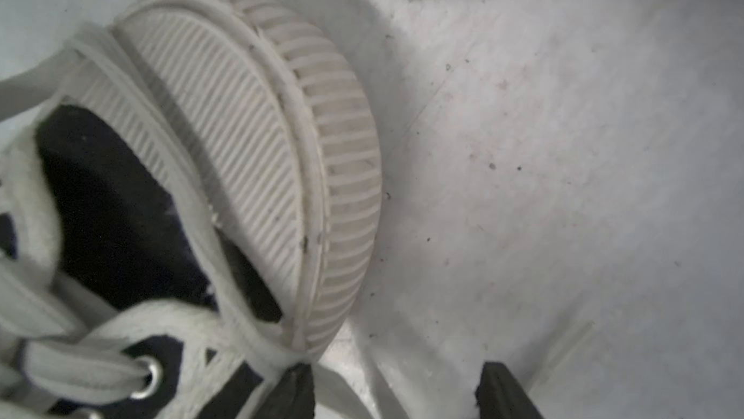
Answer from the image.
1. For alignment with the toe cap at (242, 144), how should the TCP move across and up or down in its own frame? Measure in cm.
3.4 centimeters to the left; 5.9 centimeters up.
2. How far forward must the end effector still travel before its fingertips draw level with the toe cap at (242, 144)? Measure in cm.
1.1 centimeters.
